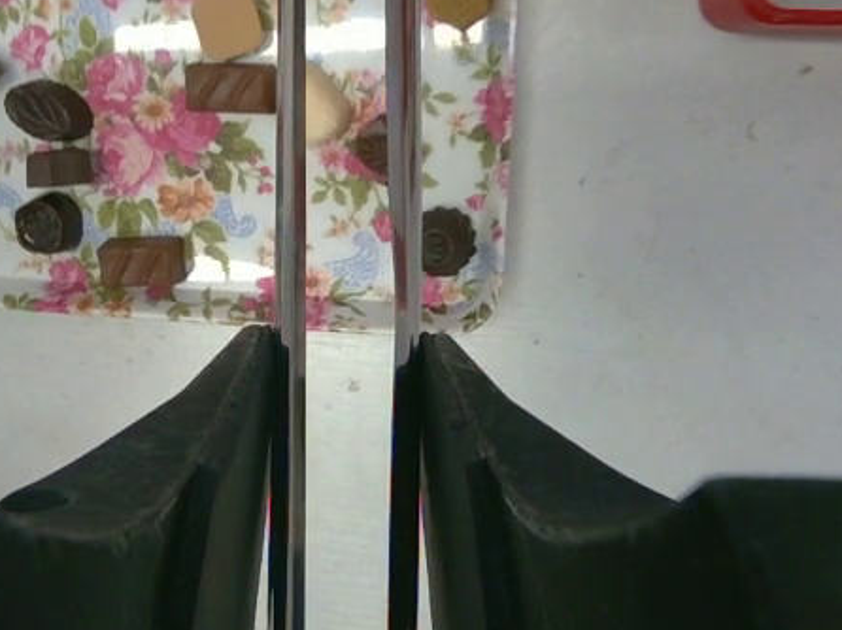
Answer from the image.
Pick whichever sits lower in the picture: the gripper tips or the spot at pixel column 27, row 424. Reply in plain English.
The spot at pixel column 27, row 424 is lower in the picture.

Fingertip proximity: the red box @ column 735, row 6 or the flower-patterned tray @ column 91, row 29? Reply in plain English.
Of the red box @ column 735, row 6 and the flower-patterned tray, the one closer to the gripper's fingertips is the red box.

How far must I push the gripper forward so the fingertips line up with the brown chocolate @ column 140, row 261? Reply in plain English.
Depth-wise, along the approach, the brown chocolate @ column 140, row 261 lies in front of the fingers by 0.135 m.

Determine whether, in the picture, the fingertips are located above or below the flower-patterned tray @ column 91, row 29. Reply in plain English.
The fingertips appear below the flower-patterned tray @ column 91, row 29 in the picture.

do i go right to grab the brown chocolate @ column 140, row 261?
No

